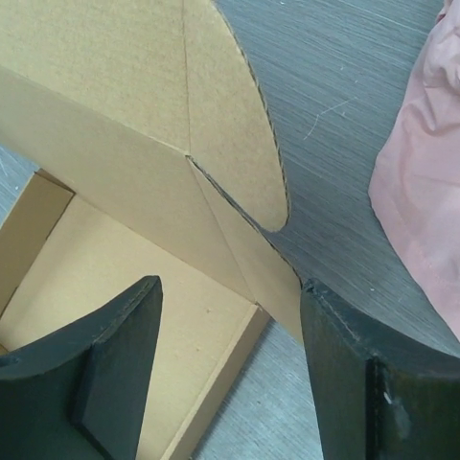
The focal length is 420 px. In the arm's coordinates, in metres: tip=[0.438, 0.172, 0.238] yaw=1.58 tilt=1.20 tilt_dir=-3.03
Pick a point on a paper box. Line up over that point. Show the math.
Paper box: pixel (107, 85)
Going straight down, the gripper lands at: (299, 334)
Offset right in the picture: about -0.034 m
Offset up in the picture: about 0.067 m
Picture right, in the arm's axes = (cos(yaw), sin(yaw)) = (cos(1.58), sin(1.58)) = (-0.009, 1.000)
Picture up, in the arm's axes = (-sin(yaw), cos(yaw)) = (-1.000, -0.009)
Move = offset right * picture right + offset up * picture up = -0.034 * (-0.009, 1.000) + 0.067 * (-1.000, -0.009) = (-0.067, -0.035) m
New position = tip + move = (0.438, 0.172) + (-0.067, -0.035) = (0.371, 0.137) m
Distance to move = sqrt((-0.067)^2 + (-0.035)^2) = 0.076 m
Lined up before moving (within 0.02 m)? 0.076 >= 0.02, so no
